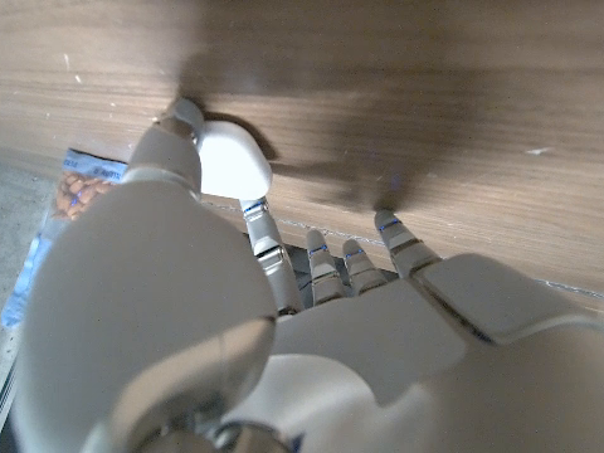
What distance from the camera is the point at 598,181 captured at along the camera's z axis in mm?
100

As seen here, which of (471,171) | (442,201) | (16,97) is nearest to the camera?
(471,171)

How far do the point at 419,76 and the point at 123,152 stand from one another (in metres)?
0.254

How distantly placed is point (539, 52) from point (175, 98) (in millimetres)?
126

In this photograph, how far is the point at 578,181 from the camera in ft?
0.337

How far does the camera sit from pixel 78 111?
0.177 meters

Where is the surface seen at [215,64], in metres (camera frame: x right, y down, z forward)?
(-0.029, -0.050, 0.096)

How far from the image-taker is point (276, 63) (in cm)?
8.7

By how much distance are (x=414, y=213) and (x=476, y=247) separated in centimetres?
7.6

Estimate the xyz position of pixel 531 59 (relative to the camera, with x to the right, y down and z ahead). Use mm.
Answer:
(51, -34, 64)

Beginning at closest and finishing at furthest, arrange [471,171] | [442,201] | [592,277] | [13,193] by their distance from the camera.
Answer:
[471,171], [442,201], [592,277], [13,193]

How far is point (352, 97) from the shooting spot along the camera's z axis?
0.303ft

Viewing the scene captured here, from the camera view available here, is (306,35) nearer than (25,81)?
Yes

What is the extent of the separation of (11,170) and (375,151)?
1.016m

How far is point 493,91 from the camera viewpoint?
0.075 m

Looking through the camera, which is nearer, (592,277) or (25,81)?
(25,81)

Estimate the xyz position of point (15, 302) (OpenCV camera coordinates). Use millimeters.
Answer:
(-312, 77, 298)

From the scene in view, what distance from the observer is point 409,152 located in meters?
0.115

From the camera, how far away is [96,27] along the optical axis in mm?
94

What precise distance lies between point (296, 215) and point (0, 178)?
0.886 metres

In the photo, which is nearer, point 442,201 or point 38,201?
point 442,201

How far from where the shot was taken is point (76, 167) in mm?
287

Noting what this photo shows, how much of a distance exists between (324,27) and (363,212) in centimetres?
15.5
